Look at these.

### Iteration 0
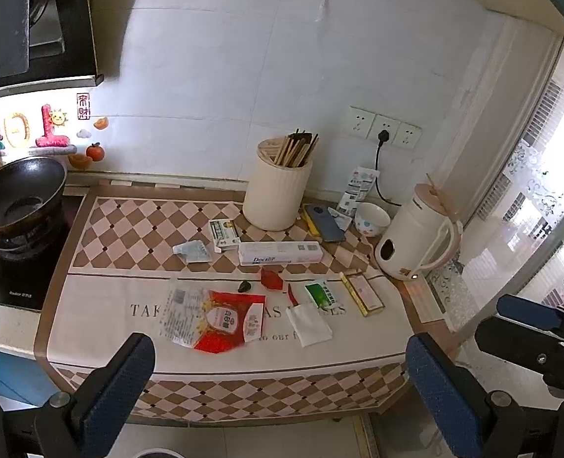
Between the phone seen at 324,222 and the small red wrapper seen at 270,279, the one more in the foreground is the small red wrapper.
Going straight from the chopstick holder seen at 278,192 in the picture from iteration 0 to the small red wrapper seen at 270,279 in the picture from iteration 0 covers 21.5 cm.

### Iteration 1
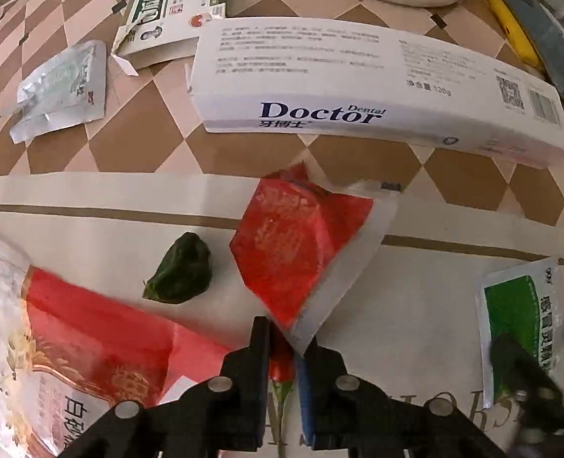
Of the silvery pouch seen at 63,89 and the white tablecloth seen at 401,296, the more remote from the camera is the silvery pouch.
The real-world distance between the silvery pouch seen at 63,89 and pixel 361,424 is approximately 23.8 cm.
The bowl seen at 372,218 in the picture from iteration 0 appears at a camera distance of 89.2 cm.

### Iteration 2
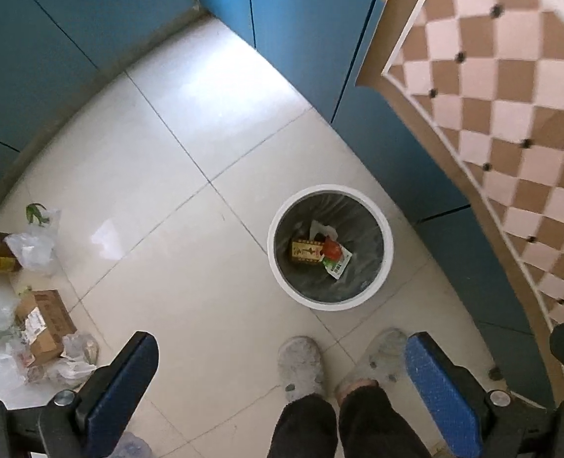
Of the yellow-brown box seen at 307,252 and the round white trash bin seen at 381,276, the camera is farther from the yellow-brown box.
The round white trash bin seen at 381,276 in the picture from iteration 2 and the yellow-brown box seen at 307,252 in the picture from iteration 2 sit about 21.7 cm from each other.
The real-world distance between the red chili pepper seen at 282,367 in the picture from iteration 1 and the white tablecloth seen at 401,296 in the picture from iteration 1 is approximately 6.2 cm.
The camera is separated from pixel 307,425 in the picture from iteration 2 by 54.2 cm.
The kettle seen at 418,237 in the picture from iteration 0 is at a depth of 70.6 cm.
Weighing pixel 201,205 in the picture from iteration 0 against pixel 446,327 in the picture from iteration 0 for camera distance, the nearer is pixel 446,327 in the picture from iteration 0.
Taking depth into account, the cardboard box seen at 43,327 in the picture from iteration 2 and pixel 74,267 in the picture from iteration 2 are 23.4 cm apart.
